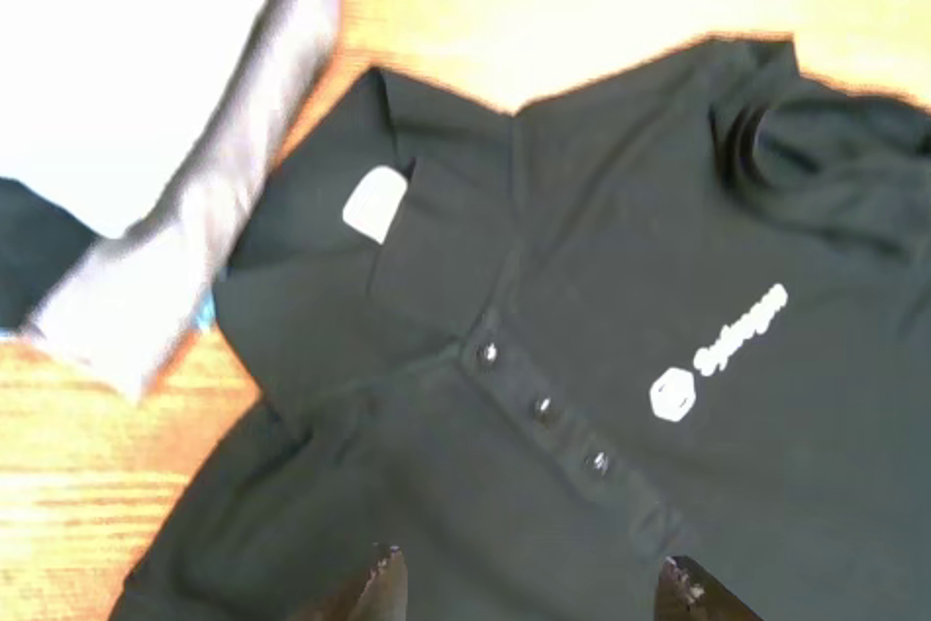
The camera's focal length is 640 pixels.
Is the shirt at (653, 355) closer to the image's left edge than to its right edge?
Answer: no
Would it be wrong to say the gripper is to the left of the white neck tag at (369, 212) in the wrist camera image?
Answer: yes
